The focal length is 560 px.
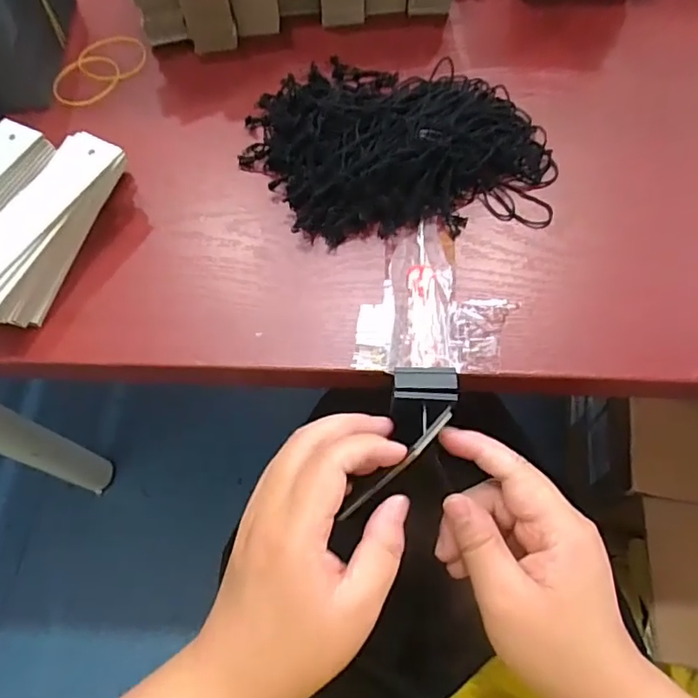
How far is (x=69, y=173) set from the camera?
32.3cm

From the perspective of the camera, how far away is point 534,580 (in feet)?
0.818

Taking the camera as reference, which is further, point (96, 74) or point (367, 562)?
point (96, 74)

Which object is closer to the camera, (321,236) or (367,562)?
(367,562)

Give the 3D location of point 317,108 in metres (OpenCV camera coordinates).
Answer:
(-0.020, -0.150, 0.347)

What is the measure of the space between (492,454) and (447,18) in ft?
1.149

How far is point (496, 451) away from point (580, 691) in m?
0.105

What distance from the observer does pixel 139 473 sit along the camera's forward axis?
107.7cm

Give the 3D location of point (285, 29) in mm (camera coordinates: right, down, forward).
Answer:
(-50, -250, 436)

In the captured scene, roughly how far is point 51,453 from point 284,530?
74.9 centimetres

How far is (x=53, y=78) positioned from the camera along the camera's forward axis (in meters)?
0.415

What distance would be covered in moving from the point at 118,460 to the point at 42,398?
201 millimetres

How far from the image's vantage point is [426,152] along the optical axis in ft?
1.068

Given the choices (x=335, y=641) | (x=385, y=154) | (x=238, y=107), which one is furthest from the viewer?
(x=238, y=107)

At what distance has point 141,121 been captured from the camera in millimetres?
392

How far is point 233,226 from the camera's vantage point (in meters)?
0.351

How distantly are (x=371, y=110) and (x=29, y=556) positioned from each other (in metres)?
1.046

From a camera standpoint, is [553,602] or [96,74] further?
[96,74]

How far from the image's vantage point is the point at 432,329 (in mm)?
308

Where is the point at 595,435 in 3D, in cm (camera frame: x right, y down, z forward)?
(39.8, 13.9, 89.6)

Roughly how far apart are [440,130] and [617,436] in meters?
0.596

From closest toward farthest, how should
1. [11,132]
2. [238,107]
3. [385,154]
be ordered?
[385,154]
[11,132]
[238,107]

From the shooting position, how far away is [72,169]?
324mm
